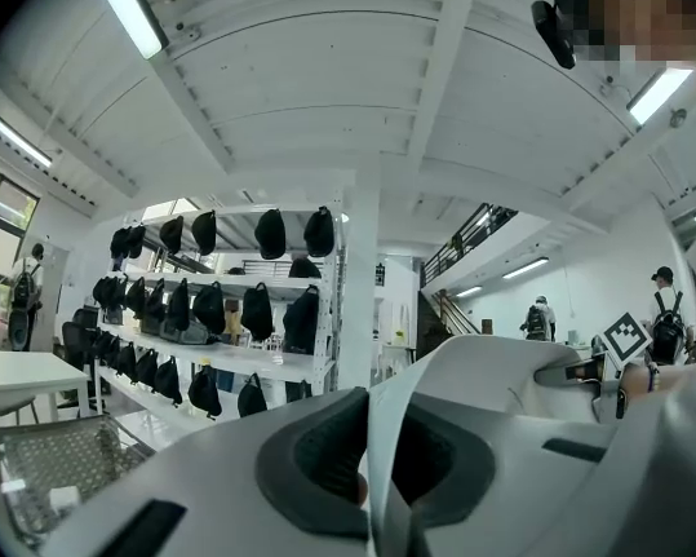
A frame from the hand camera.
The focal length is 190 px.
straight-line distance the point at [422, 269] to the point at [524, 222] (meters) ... 4.76
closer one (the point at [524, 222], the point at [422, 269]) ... point at [524, 222]
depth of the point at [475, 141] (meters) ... 1.35
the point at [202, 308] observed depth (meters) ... 0.81
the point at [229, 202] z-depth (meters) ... 5.19
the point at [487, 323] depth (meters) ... 3.00
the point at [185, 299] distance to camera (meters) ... 0.88
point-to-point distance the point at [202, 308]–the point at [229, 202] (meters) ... 5.73
